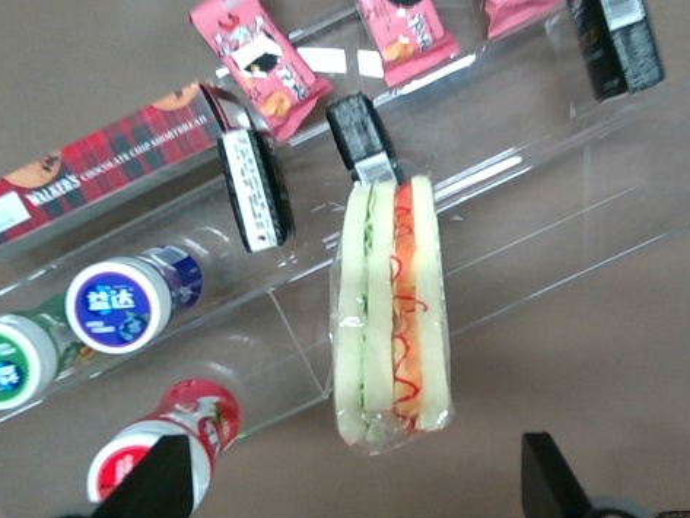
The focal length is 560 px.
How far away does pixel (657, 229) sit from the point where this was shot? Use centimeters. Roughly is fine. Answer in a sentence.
Along the camera's viewing axis, pixel (657, 229) is 46 centimeters out.
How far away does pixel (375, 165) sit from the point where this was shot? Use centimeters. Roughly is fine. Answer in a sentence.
Along the camera's viewing axis, pixel (375, 165) is 33 centimeters out.
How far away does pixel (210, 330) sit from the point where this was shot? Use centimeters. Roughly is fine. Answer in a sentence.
Along the camera's viewing axis, pixel (210, 330) is 49 centimeters out.
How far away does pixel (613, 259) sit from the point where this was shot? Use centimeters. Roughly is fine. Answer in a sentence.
Along the camera's viewing axis, pixel (613, 259) is 47 centimeters out.
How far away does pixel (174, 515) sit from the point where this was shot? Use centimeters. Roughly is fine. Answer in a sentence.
Along the camera's viewing axis, pixel (174, 515) is 13 centimeters out.
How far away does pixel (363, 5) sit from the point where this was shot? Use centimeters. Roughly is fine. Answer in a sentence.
Along the camera's viewing axis, pixel (363, 5) is 39 centimeters out.
